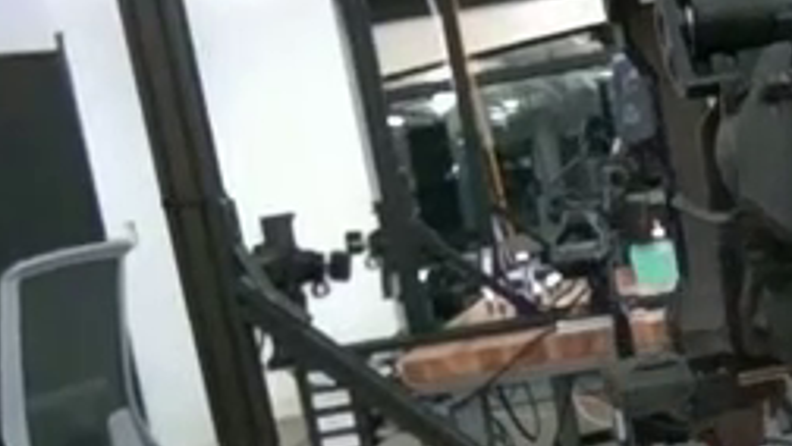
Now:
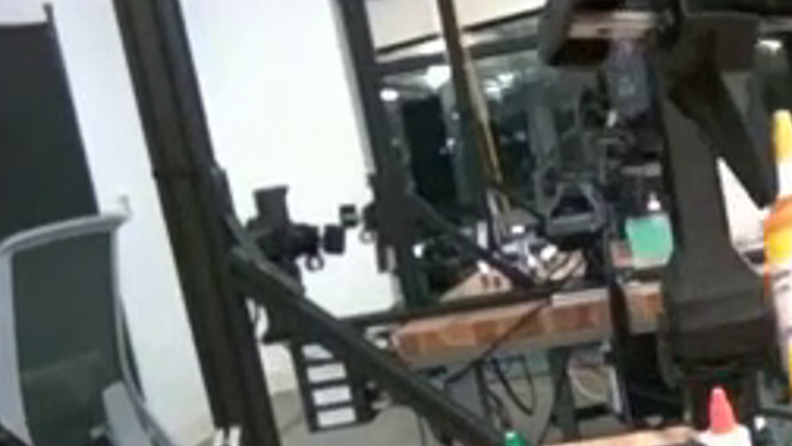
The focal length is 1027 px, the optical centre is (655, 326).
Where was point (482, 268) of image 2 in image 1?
[487, 295]
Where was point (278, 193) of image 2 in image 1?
[284, 220]
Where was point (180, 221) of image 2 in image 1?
[188, 248]
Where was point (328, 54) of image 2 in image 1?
[335, 82]
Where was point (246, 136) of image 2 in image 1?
[254, 163]
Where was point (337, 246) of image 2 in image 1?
[343, 273]
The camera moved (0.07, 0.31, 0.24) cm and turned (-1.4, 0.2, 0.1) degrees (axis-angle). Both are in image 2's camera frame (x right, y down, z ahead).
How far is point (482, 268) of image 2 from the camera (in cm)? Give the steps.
Same point in image 1: (487, 295)
Lens distortion: small
Corrected for the turn = (487, 295) rotated by (1.4, -0.2, -0.1) degrees = (483, 270)
Parallax in y = 270 - 268 = 2 px, too small to triangulate
Estimated depth ≈ 222.4 cm
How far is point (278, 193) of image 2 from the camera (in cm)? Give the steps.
Same point in image 1: (284, 220)
Lens distortion: small
Corrected for the turn = (284, 220) rotated by (1.4, -0.2, -0.1) degrees = (279, 195)
Parallax in y = 195 - 193 = 2 px, too small to triangulate
Estimated depth ≈ 204.4 cm
